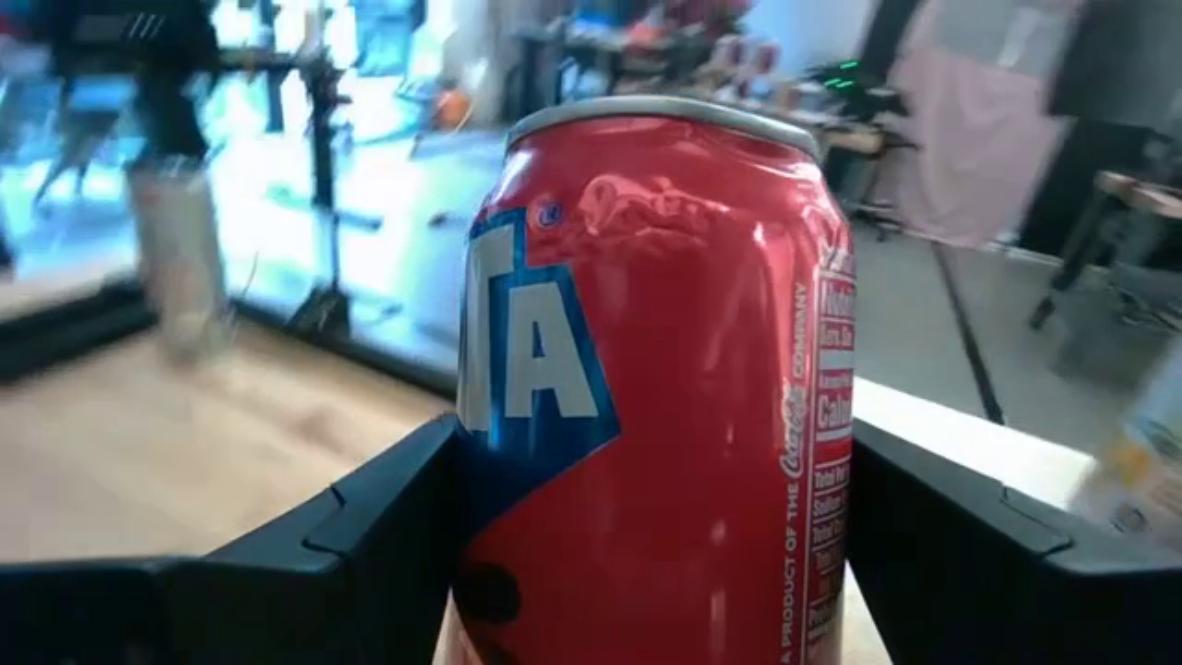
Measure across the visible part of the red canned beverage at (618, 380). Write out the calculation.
Actual span ≈ 5.4 cm
Edge pixels: (461, 378), (850, 385)
Apparent span = √((850 − 461)² + (385 − 378)²) = 389 px
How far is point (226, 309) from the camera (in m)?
0.51
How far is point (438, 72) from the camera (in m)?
4.95
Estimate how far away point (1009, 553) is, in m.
0.06
